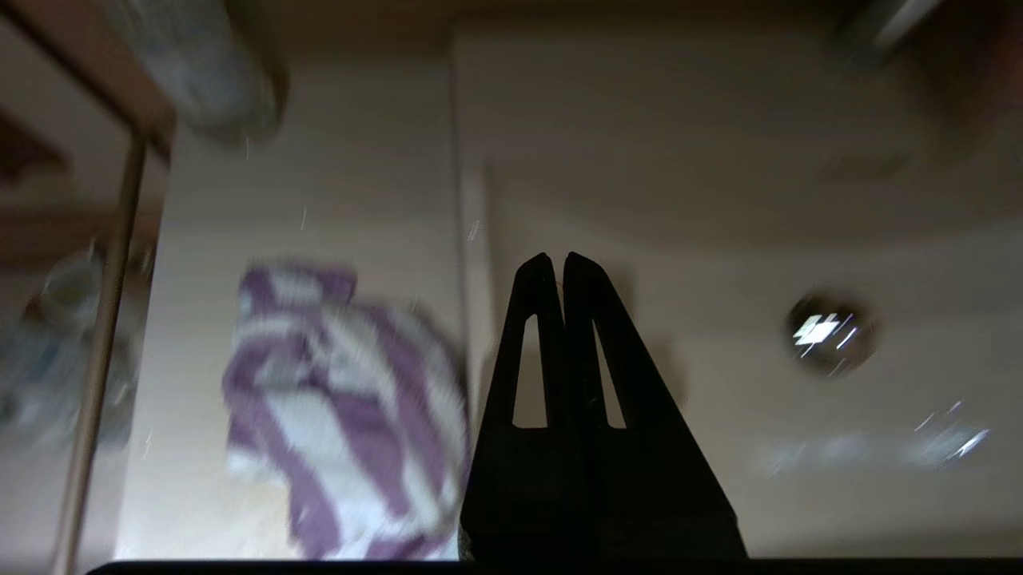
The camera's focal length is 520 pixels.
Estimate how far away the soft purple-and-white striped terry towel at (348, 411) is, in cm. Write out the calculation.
Actual size ≈ 12.3 cm
Endpoints: (230, 411), (465, 411)
Apparent size = 465 - 230 = 235 px
Depth = focal length * actual size / apparent size = 520 * 12.3 / 235 = 27.2 cm
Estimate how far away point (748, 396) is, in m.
0.42
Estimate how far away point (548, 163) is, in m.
0.37
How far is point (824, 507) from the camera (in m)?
0.39
